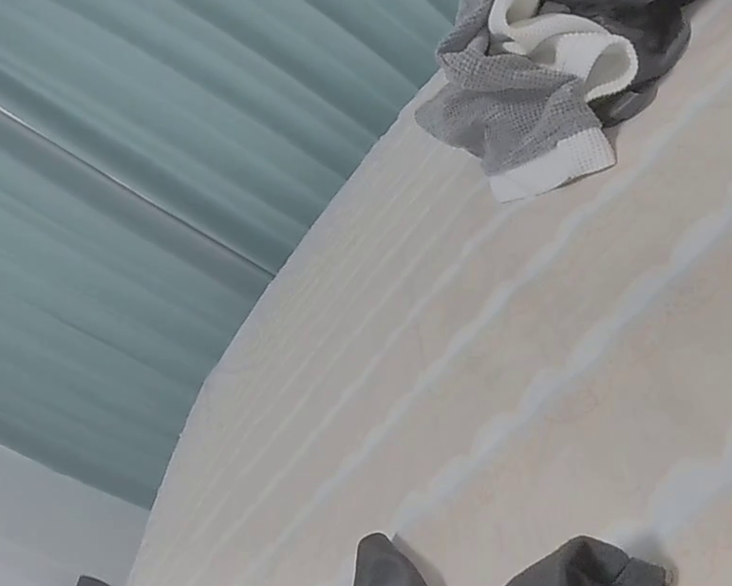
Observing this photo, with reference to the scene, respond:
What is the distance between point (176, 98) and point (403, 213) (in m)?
1.316

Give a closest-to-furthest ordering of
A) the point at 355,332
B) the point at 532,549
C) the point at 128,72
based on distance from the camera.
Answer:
1. the point at 532,549
2. the point at 355,332
3. the point at 128,72

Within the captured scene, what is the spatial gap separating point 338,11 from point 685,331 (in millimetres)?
1555

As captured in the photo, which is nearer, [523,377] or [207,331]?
[523,377]

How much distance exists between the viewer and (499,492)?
6.78 inches

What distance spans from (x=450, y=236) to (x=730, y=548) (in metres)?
0.310

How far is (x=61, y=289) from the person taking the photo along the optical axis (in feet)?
6.222

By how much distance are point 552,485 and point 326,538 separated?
171mm

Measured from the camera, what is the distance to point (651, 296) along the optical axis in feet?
0.535

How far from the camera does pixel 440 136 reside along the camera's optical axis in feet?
1.249

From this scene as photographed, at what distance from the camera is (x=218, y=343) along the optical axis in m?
2.005

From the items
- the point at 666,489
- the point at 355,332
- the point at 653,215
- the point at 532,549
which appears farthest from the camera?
the point at 355,332

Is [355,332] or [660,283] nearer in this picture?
[660,283]

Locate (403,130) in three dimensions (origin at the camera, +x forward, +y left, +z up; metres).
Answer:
(0.975, -0.066, 0.317)

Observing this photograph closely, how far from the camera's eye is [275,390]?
61.0 centimetres

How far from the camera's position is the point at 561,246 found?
0.238m

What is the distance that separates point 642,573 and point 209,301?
1931 millimetres

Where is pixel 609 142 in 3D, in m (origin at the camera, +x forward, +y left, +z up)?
(0.251, -0.128, 0.088)

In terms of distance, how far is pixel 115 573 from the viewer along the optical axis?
7.151ft

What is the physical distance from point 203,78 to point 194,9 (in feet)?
0.691

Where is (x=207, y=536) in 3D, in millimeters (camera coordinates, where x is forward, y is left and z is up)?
(546, 202, -279)

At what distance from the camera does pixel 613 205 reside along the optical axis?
220 mm
